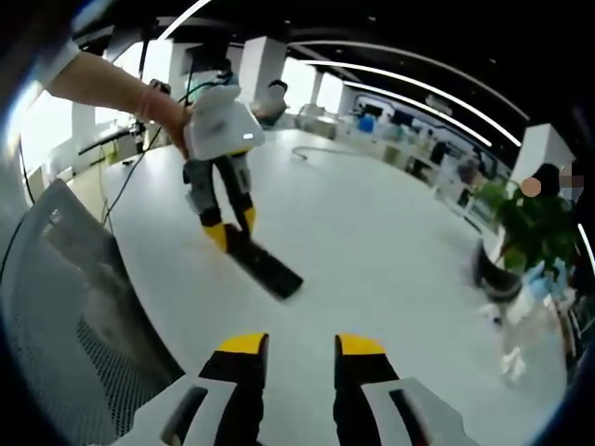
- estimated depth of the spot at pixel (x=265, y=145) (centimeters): 74
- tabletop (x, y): (x=391, y=242)
